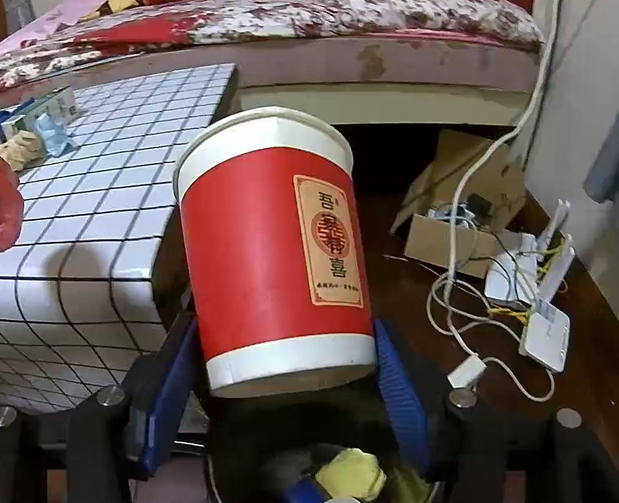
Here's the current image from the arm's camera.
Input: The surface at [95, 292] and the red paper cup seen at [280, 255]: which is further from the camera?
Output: The surface at [95, 292].
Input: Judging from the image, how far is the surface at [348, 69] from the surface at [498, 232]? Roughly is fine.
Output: Approximately 47cm.
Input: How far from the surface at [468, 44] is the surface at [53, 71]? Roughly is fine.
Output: Approximately 91cm.
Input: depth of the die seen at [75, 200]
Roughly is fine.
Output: I can't see the die here.
